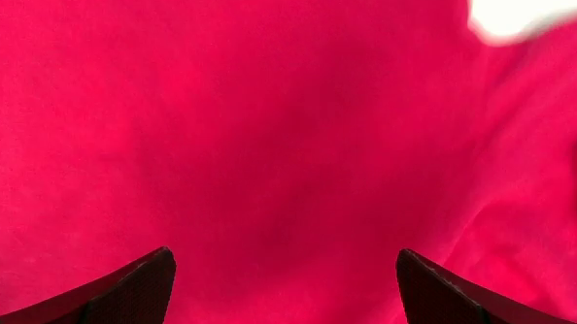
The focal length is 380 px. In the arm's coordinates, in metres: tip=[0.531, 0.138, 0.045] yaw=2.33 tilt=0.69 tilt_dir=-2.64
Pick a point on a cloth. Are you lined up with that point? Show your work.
Cloth: pixel (285, 130)
Where the gripper would land if lowered vertically: (270, 235)
Gap right in the picture ≈ 0.007 m
Gap up in the picture ≈ 0.048 m
Picture right, in the arm's axes = (cos(yaw), sin(yaw)) = (cos(2.33), sin(2.33)) = (-0.688, 0.725)
Picture up, in the arm's axes = (-sin(yaw), cos(yaw)) = (-0.725, -0.688)
Move = gap right × picture right + gap up × picture up = 0.007 × (-0.688, 0.725) + 0.048 × (-0.725, -0.688) = (-0.040, -0.028) m
New position = tip + move = (0.531, 0.138) + (-0.040, -0.028) = (0.491, 0.110) m
Distance to move = √((-0.040)² + (-0.028)²) = 0.049 m
Lined up (within 0.02 m)? 0.049 ≥ 0.02, so no
